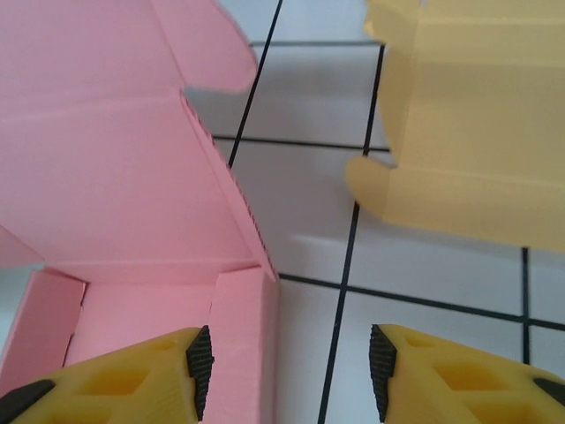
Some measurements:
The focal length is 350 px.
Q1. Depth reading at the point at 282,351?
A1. 21.0 cm

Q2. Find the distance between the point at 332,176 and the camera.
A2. 24.6 cm

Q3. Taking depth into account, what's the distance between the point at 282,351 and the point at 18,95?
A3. 18.0 cm

